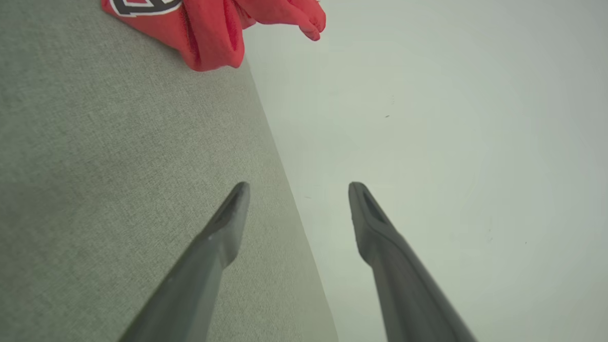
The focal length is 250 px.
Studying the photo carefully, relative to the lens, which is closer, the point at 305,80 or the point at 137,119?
the point at 137,119

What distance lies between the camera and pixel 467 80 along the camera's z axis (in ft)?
1.694

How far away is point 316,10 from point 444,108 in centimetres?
44.4

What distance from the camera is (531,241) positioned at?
27.98 inches

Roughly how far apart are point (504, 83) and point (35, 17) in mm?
686

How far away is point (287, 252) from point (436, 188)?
453mm

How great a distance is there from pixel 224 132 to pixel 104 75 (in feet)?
0.406

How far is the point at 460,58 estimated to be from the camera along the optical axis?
0.497 metres

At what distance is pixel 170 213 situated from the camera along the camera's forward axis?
6.93 inches

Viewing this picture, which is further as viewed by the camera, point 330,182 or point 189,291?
point 330,182

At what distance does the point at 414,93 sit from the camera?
53.5cm

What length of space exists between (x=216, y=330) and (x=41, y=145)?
180mm

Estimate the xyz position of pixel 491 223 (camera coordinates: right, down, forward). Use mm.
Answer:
(507, 143, 688)

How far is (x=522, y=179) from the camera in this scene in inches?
24.32

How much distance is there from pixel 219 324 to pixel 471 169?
2.101 ft

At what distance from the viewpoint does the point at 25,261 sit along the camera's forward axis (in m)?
0.101

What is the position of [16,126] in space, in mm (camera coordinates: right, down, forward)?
(-129, -20, 101)

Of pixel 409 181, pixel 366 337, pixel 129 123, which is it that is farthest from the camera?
pixel 366 337

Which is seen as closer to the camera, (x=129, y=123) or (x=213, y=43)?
(x=129, y=123)

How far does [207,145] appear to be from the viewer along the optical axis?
8.94 inches

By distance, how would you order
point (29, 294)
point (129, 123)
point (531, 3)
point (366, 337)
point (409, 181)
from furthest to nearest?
1. point (366, 337)
2. point (409, 181)
3. point (531, 3)
4. point (129, 123)
5. point (29, 294)

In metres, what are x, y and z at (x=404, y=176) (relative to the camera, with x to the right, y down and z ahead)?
(0.250, 0.015, 0.634)

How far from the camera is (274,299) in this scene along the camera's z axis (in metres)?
0.307
